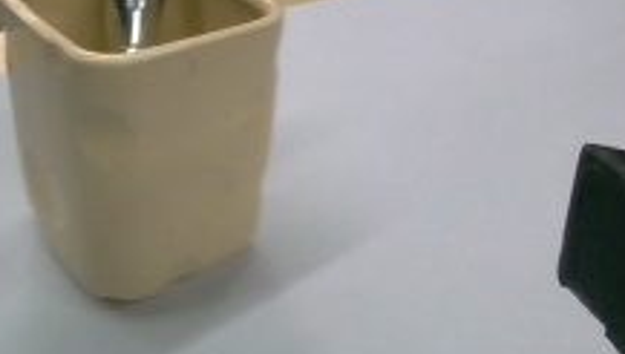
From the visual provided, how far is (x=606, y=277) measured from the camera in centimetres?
9.3

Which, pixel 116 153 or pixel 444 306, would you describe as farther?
pixel 444 306

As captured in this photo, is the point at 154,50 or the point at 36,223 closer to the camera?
the point at 154,50

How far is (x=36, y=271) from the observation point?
24.3 centimetres

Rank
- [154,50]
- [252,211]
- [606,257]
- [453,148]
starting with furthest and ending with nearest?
[453,148] > [252,211] > [154,50] > [606,257]

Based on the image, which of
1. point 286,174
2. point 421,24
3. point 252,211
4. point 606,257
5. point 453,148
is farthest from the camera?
point 421,24

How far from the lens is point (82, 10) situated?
23.0 centimetres

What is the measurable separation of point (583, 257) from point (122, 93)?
0.414ft

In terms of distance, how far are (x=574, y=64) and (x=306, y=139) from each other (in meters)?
0.223

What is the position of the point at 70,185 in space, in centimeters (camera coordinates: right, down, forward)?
(-8.1, 0.3, 20.0)

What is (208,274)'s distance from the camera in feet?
0.847

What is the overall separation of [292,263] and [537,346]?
98 mm

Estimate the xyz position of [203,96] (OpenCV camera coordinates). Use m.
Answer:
(-0.035, -0.026, 0.196)

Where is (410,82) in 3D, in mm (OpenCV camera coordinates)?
(61, -61, 411)

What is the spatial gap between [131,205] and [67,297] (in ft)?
0.203

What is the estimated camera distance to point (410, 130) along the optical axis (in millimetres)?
364

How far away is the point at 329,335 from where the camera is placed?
24.4 cm

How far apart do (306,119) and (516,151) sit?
0.115 metres

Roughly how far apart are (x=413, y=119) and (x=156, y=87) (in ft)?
0.725

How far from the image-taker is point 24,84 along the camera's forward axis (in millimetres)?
200

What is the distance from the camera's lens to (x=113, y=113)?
0.178m

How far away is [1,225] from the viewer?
0.851 ft

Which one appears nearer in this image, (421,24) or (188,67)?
(188,67)
